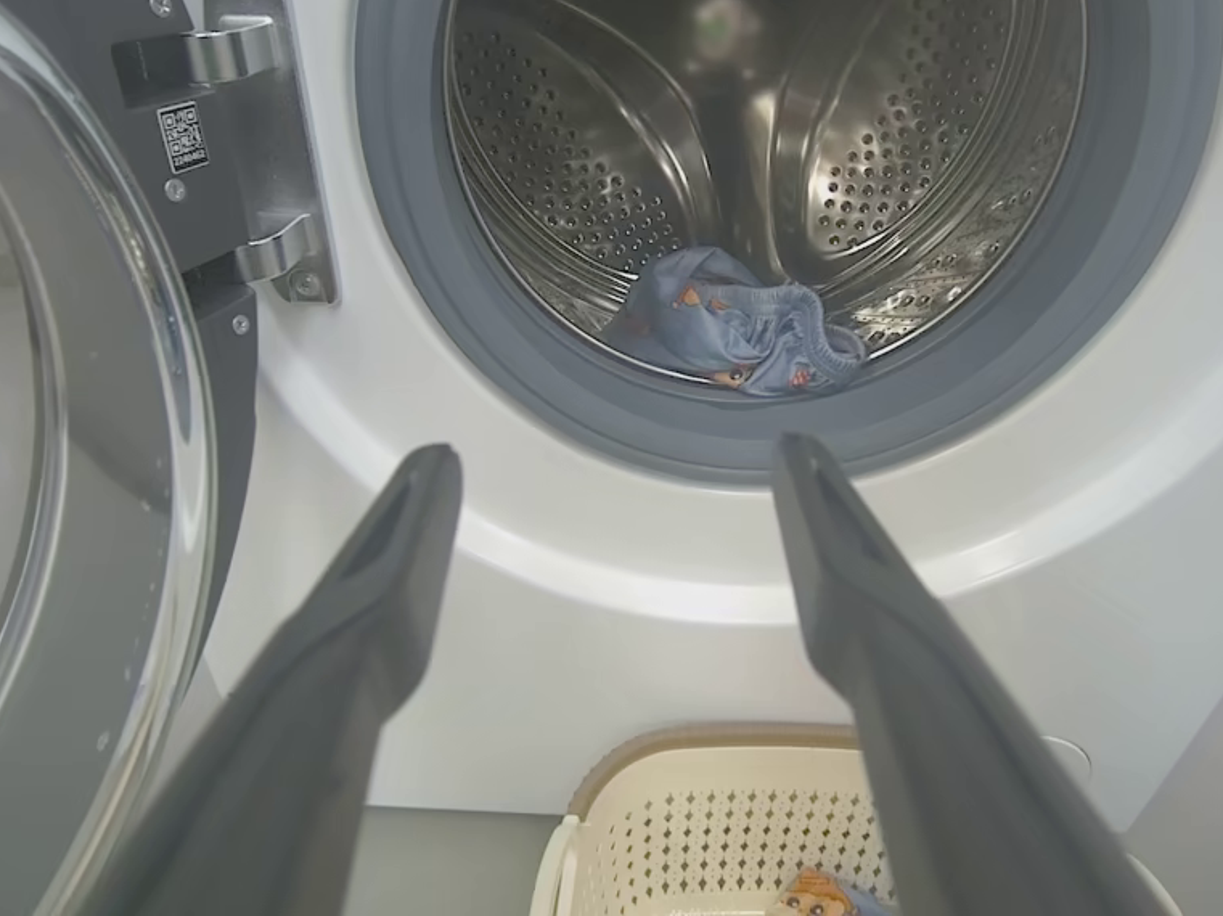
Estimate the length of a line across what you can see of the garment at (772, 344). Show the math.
Actual span ≈ 13.4 cm
Endpoints: (635, 286), (851, 378)
Span in pixels = √((851 − 635)² + (378 − 286)²) = 235 px
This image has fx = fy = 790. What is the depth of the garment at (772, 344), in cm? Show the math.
Distance from the camera = focal length × actual span / span in pixels = 790 × 13.4 / 235 = 45.0 cm
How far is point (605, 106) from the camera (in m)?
0.667
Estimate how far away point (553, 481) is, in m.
0.408
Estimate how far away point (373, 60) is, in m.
0.302
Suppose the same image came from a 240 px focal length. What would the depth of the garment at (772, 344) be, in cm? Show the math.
Distance from the camera = focal length × actual span / span in pixels = 240 × 13.4 / 235 = 13.7 cm
